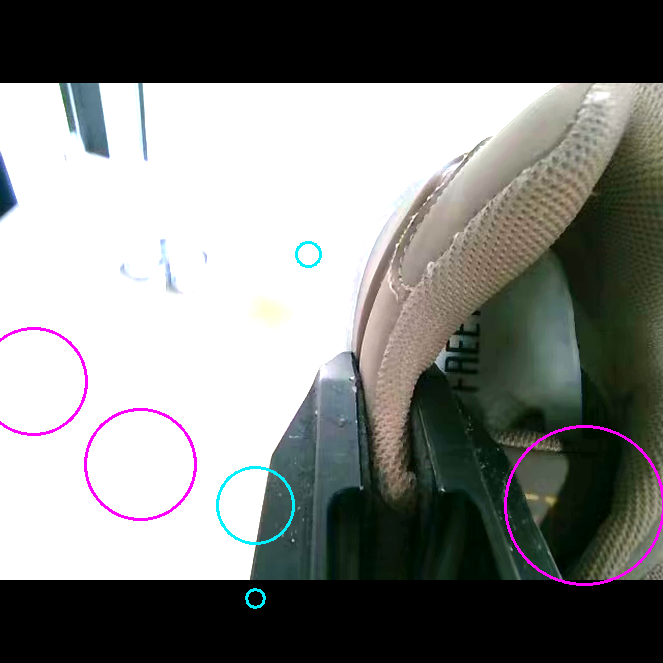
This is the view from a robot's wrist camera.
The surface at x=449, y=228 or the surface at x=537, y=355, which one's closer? The surface at x=449, y=228
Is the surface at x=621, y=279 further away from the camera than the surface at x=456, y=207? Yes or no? Yes
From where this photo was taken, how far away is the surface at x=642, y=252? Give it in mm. 78 millimetres
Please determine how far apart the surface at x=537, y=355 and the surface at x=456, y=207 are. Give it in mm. 57 millimetres
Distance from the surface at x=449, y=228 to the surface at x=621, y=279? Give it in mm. 54 millimetres
